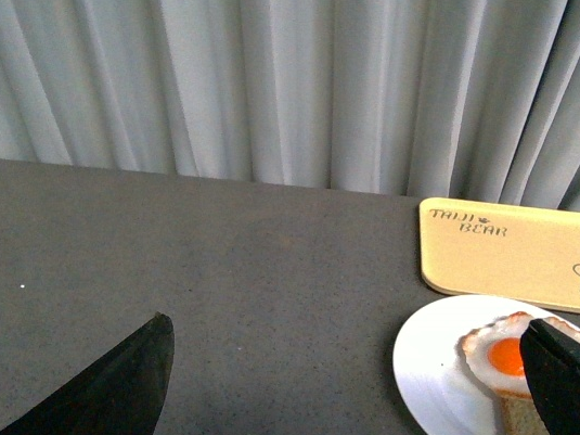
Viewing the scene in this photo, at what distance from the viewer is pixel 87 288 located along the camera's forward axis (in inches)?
19.70

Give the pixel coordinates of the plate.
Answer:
[436,375]

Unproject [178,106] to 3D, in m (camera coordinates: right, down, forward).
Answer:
(-0.171, -0.169, 0.679)

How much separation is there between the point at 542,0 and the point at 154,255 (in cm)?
56.6

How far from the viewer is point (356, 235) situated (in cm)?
59.3

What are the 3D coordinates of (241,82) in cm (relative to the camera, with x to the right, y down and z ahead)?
(-7.4, -20.3, 66.9)

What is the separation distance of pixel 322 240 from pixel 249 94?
24.7cm

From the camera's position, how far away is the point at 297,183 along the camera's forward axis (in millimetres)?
741

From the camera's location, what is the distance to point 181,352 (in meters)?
0.410

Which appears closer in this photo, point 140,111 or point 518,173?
point 518,173

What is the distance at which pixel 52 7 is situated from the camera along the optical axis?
0.655 m

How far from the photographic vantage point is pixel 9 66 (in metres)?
0.704

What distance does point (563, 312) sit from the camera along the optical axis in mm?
455

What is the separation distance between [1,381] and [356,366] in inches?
12.54

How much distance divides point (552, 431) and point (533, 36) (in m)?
0.581

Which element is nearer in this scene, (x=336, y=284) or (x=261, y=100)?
(x=336, y=284)

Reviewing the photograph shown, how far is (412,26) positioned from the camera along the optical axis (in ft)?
1.944
